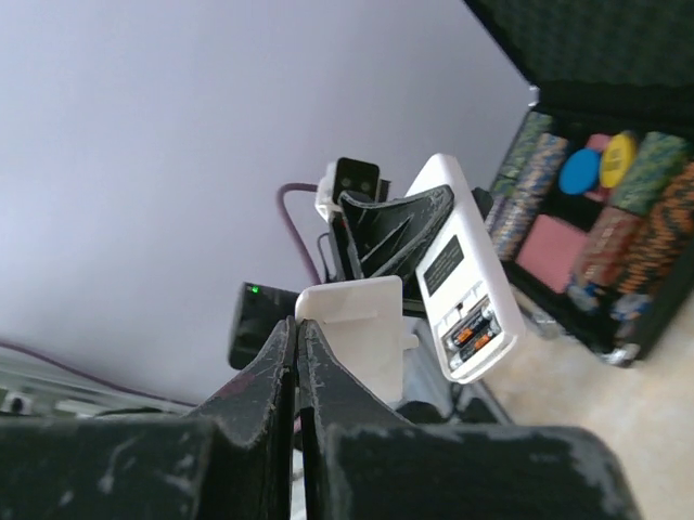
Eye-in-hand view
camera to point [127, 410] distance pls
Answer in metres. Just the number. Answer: 0.742
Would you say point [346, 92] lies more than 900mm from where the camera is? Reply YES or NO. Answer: NO
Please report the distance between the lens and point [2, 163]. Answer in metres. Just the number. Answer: 0.586
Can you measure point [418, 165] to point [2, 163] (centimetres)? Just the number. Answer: 56.9
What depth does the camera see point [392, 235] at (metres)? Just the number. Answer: 0.297
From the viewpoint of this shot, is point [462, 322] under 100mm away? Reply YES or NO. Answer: NO
